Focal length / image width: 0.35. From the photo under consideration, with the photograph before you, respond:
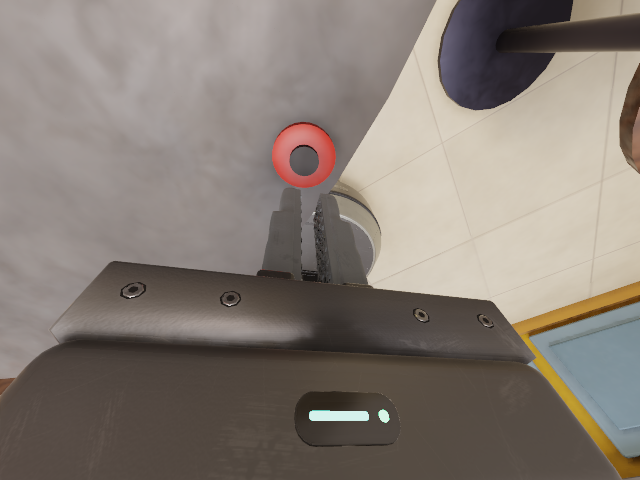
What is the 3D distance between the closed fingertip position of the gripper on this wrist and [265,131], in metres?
0.06

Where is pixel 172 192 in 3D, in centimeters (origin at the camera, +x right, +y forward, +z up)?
(-11.2, 18.6, 3.6)

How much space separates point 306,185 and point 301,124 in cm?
4.2

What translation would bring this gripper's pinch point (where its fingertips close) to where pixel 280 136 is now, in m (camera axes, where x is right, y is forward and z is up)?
(-0.018, 0.008, 0.046)

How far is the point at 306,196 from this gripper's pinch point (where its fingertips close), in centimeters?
4.7

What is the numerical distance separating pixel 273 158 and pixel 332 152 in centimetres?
4.1

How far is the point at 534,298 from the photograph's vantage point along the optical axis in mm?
1668

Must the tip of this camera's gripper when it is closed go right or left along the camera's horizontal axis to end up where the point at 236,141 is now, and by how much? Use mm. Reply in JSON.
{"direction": "left", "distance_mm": 49}

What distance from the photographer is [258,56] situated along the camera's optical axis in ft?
0.46

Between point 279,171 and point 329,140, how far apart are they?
4.1 cm

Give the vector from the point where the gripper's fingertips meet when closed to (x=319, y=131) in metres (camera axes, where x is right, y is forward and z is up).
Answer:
(0.007, 0.008, 0.049)

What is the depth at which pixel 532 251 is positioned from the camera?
4.571 ft

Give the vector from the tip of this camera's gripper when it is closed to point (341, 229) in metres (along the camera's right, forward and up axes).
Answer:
(0.018, -0.034, -0.017)

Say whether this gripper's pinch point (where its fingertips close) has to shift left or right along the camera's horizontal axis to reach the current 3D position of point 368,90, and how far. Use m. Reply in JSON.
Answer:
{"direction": "right", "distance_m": 0.038}

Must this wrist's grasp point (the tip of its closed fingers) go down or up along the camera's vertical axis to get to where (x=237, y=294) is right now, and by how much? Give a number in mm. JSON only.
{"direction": "down", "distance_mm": 35}

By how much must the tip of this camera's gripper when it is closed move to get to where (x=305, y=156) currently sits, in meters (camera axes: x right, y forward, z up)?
(-0.002, 0.010, 0.034)

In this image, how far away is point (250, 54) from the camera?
0.14 m

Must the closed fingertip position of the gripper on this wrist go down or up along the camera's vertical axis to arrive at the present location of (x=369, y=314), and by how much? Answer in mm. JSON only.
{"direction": "down", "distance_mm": 41}

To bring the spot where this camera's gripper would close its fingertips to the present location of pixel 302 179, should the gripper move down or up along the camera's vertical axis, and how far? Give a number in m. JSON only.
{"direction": "up", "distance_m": 0.022}

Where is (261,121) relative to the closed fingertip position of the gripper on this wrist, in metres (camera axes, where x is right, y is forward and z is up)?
(-0.031, 0.009, 0.056)
